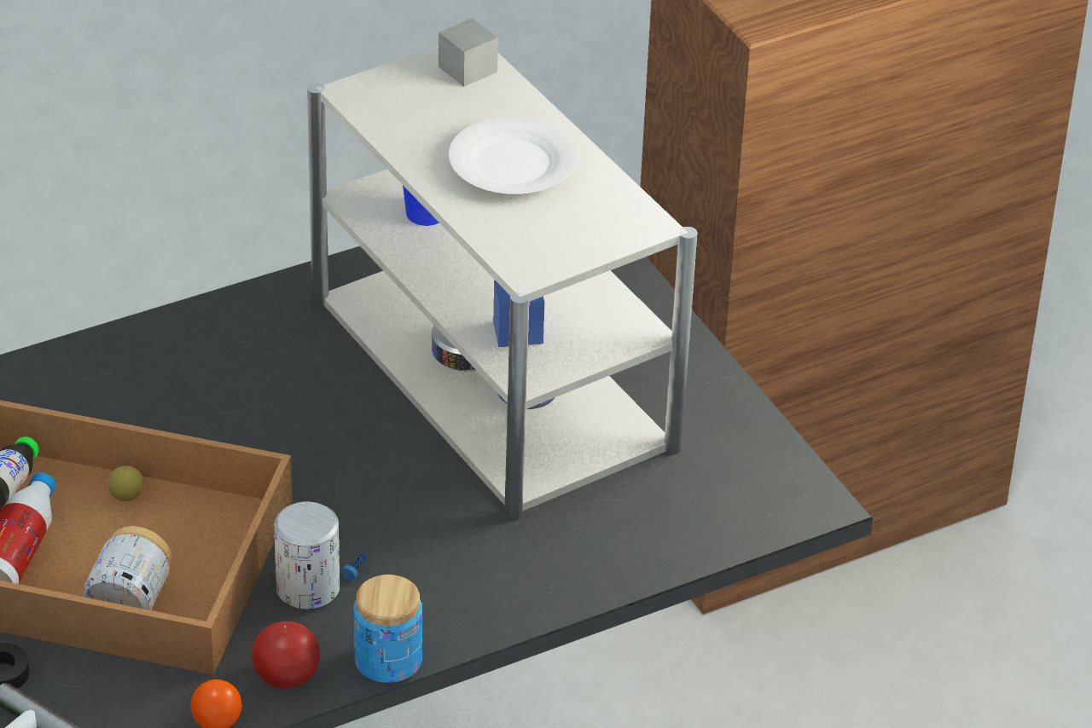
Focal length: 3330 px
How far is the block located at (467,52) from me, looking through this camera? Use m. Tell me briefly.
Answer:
Roughly 4.05 meters.
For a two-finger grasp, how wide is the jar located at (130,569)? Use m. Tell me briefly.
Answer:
0.08 meters, roughly.
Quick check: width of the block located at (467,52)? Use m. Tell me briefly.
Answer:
roughly 0.08 meters
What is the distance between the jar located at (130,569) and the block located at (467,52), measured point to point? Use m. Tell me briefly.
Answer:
Just about 0.77 meters.
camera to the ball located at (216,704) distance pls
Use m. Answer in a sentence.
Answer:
I'd say 3.68 meters.
